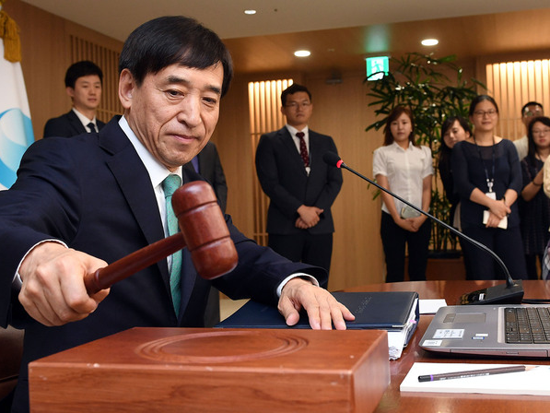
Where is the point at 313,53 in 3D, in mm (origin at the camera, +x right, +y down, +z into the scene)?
(411, -1617, 6777)

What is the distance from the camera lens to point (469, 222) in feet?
13.1

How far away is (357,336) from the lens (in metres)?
0.73

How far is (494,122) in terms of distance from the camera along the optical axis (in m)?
4.14

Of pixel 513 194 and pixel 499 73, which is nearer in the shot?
pixel 513 194

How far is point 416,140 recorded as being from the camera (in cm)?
585

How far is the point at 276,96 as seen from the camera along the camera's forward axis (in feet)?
25.2

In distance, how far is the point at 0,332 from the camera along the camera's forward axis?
4.65 feet

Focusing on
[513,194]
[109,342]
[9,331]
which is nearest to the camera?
[109,342]

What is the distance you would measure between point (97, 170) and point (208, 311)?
2.75m

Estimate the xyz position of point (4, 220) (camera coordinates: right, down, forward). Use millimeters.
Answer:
(-389, 21, 941)

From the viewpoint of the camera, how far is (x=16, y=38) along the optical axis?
4.04 m

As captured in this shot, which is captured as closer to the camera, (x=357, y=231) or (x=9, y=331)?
(x=9, y=331)

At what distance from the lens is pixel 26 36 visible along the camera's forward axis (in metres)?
4.90

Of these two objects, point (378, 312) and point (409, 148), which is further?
point (409, 148)

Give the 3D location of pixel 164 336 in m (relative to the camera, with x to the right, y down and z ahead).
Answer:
(-0.14, 0.16, 0.82)

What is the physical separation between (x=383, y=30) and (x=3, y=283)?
5495 mm

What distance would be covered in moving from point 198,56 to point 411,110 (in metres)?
4.20

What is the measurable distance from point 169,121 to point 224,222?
71 centimetres

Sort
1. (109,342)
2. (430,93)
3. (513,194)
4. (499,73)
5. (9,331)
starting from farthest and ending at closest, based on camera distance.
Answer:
(499,73) > (430,93) > (513,194) > (9,331) > (109,342)

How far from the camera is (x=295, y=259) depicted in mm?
4420

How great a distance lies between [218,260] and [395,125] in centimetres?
431

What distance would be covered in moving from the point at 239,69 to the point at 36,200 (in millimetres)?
6599
